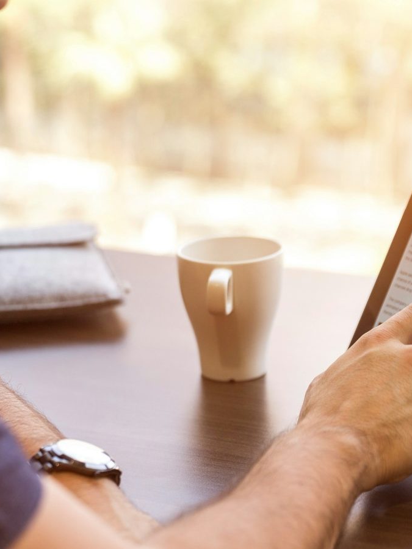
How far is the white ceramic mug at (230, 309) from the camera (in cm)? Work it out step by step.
Edges: (229, 236), (229, 381)
Actual span ≈ 15.9 cm
Span in the image = 381 − 236 = 145 px
Focal length ≈ 800 px
Distance from the camera = focal length × actual span ÷ span in the image = 800 × 15.9 ÷ 145 = 87.7 cm
